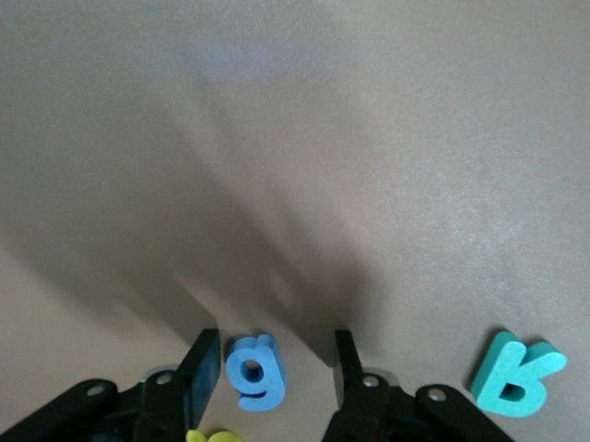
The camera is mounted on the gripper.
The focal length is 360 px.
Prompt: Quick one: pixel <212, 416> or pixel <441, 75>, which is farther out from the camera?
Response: pixel <212, 416>

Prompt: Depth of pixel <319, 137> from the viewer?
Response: 13.2 centimeters

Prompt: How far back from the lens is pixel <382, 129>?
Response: 12.9 centimeters

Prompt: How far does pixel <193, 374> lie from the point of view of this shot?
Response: 12.3 centimeters

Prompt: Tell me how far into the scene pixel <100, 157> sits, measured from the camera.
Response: 14.1 centimeters

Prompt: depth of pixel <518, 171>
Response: 12.9 centimeters

